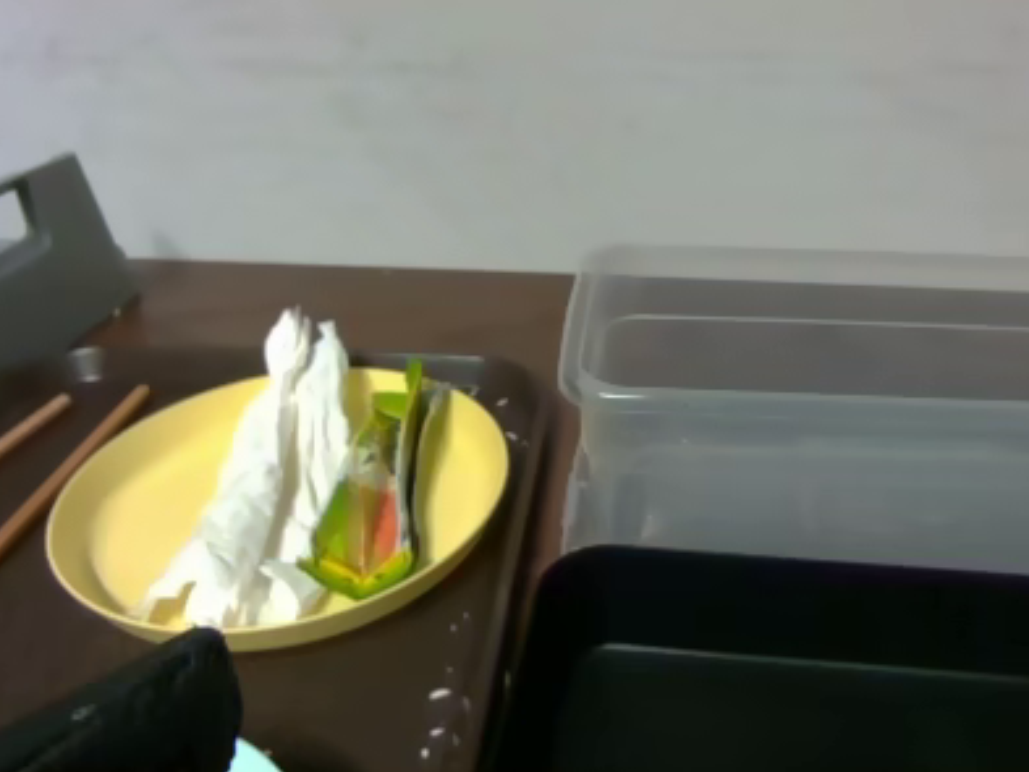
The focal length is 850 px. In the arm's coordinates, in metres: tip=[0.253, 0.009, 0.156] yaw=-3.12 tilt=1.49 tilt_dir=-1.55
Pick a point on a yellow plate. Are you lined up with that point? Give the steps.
Yellow plate: at (132, 503)
Spot straight below the gripper: below the image
Error right in the image ≈ -0.226 m
Error up in the image ≈ 0.232 m
Image right, in the arm's axes = (cos(yaw), sin(yaw)) = (cos(-3.12), sin(-3.12)) = (-1.000, -0.022)
Image up, in the arm's axes = (-sin(yaw), cos(yaw)) = (0.022, -1.000)
Move = error right × image right + error up × image up = -0.226 × (-1.000, -0.022) + 0.232 × (0.022, -1.000) = (0.231, -0.227) m
New position = tip + move = (0.253, 0.009) + (0.231, -0.227) = (0.484, -0.218) m
Length of the move = √(0.231² + (-0.227)²) = 0.324 m
Lined up (within 0.02 m)? 0.324 ≥ 0.02, so no
